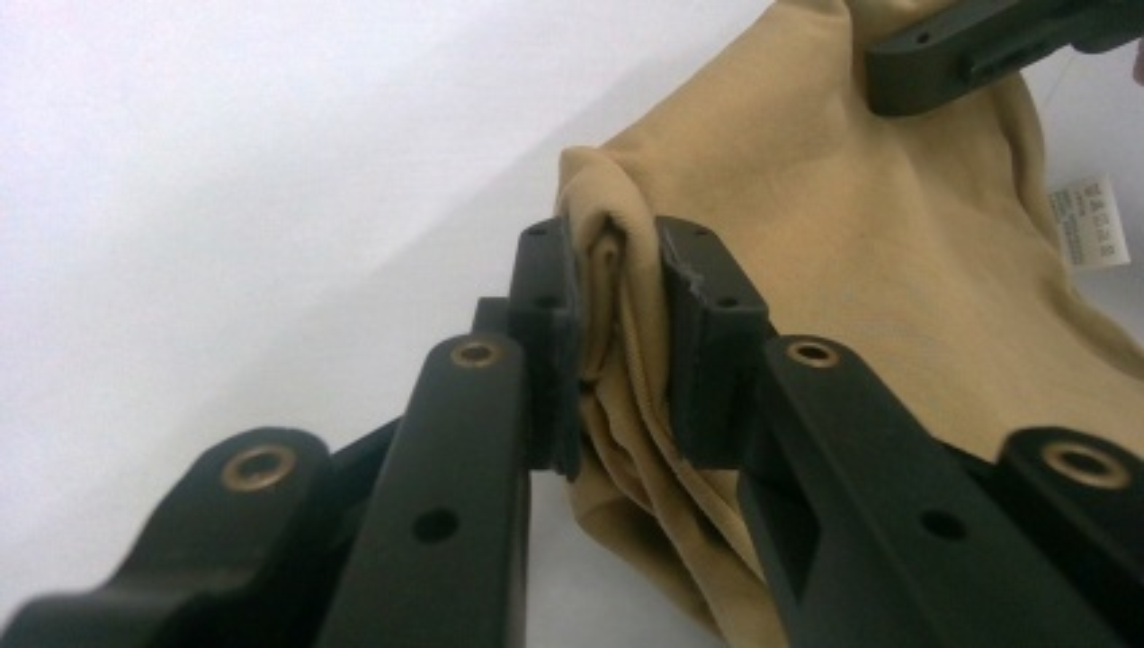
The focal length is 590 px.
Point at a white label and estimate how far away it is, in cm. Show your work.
Location: (1094, 220)
Endpoints: (1078, 182), (1100, 269)
Apparent size = √((1100 - 1078)² + (269 - 182)²) = 90 px
Physical size ≈ 3.4 cm
Depth = focal length · physical size / apparent size = 590 · 3.4 / 90 = 22.3 cm
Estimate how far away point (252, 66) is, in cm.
19.0
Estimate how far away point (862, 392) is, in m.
0.068
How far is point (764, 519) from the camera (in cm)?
7.5
